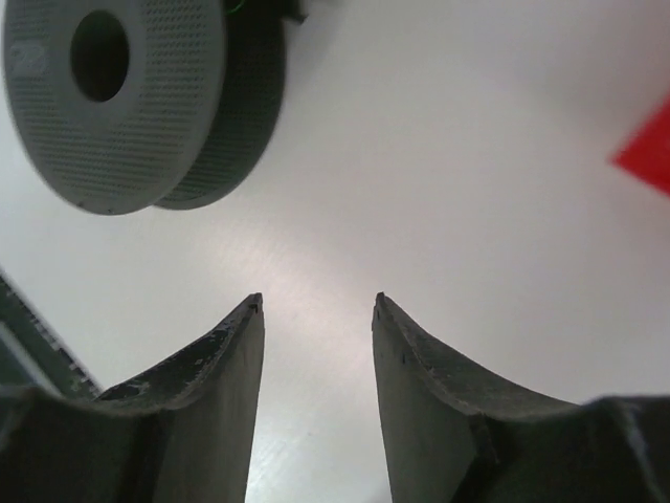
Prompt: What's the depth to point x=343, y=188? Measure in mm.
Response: 291 mm.

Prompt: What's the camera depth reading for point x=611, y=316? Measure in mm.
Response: 238 mm.

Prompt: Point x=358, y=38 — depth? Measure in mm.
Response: 273 mm.

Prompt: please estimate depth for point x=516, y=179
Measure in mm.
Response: 248 mm.

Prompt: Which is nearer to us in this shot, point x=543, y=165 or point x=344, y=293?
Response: Point x=543, y=165.

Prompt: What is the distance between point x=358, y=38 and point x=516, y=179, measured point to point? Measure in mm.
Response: 126 mm.

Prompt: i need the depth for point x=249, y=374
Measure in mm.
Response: 108 mm.

